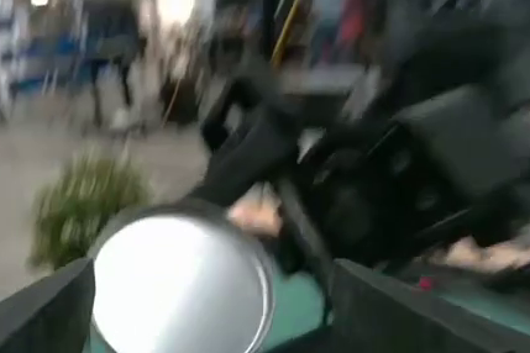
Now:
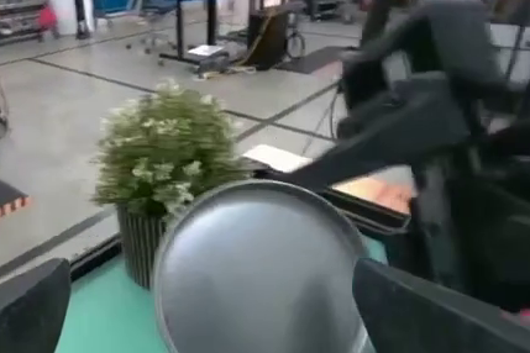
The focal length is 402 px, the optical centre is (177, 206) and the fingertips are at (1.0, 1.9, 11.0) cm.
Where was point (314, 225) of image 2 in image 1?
[211, 234]
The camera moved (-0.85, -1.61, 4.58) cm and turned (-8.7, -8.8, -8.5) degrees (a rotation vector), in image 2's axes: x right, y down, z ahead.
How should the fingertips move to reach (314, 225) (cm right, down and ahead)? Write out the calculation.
Match in image 1: (211, 234)
Lens distortion: small
Corrected for the turn = (211, 234) rotated by (8.7, 8.8, 8.5) degrees = (274, 182)
Shift in y = 182 - 225 = -43 px
Pixels from centre = 182 - 206 = -24 px
Depth = (focal length * move down - pixels from centre * move ahead) / shift = (402 * (-1.61) - (-24) * 4.58) / (-43) = (-647.22 - (-109.92)) / (-43) = -537.3 / (-43) = 12.5 cm
Right of the camera = (x - centre x) * depth / focal length = (314 - 177) * 12.5 / 402 = 4.3 cm
Down from the camera = (y - centre y) * depth / focal length = (225 - 206) * 12.5 / 402 = 0.6 cm
From the fingertips = (right, down, depth) - fingertips = (4.3, 0.6, 12.5) - (1.0, 1.9, 11.0) = (3.3, -1.3, 1.5) cm
Would the fingertips close on that exact spot? no
